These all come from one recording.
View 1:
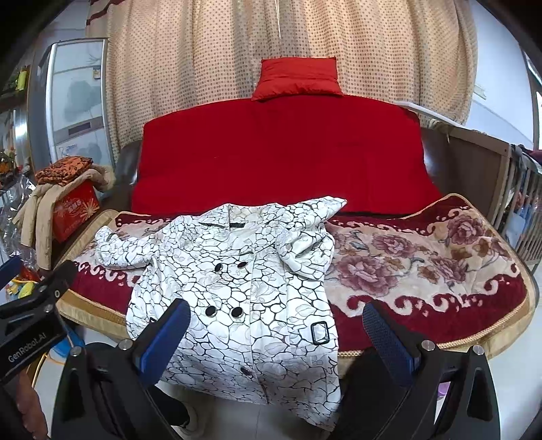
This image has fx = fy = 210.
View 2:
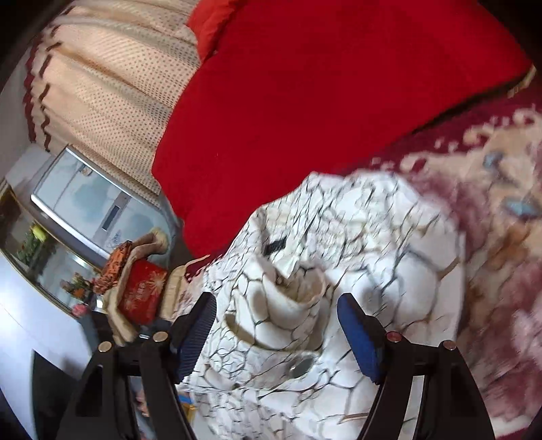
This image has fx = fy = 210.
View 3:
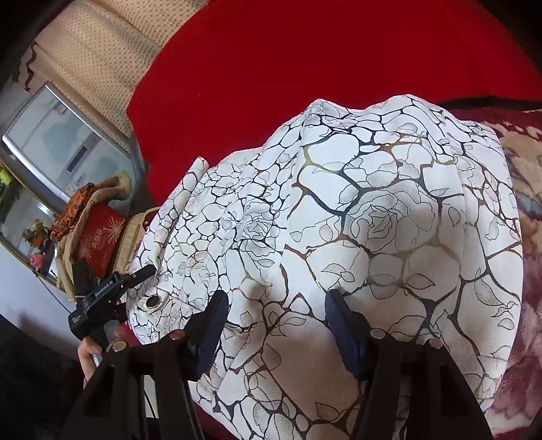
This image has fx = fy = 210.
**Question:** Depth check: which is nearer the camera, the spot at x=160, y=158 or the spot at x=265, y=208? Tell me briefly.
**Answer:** Should be the spot at x=265, y=208.

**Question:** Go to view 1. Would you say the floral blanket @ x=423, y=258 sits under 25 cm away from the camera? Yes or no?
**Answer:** no

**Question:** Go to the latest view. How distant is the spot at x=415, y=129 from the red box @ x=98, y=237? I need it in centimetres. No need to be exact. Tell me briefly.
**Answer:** roughly 99 cm

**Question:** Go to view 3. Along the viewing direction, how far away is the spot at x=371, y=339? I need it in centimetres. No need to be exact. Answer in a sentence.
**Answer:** The camera is 7 cm from the spot at x=371, y=339.

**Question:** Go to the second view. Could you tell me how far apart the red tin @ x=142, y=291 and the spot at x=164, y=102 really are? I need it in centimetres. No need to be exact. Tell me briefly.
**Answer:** Best guess: 88 cm.

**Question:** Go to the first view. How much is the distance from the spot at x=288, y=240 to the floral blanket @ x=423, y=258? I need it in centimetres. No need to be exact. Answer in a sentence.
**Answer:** I'd say 39 cm.

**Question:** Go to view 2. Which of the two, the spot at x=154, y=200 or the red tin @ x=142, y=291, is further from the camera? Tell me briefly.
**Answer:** The spot at x=154, y=200, I'd say.

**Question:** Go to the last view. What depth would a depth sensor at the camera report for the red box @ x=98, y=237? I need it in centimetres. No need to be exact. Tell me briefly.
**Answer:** About 64 cm from the camera.

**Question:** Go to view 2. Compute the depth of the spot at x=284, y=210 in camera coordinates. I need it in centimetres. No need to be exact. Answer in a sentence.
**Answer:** I'd estimate 40 cm.

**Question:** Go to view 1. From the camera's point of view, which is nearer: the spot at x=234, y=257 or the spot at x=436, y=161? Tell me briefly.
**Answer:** Should be the spot at x=234, y=257.

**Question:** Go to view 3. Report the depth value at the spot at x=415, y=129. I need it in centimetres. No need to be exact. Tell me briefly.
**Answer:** 12 cm from the camera.

